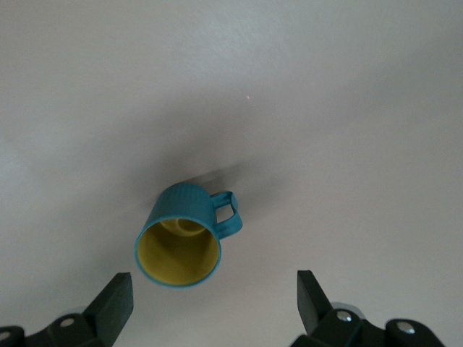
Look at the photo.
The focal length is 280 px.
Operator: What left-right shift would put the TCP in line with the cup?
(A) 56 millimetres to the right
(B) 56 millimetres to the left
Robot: (B)
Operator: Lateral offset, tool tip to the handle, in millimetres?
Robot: 11 millimetres to the right
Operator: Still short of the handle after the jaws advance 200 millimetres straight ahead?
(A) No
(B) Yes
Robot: (A)
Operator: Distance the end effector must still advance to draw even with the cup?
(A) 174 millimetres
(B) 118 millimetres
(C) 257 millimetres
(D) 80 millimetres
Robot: (A)
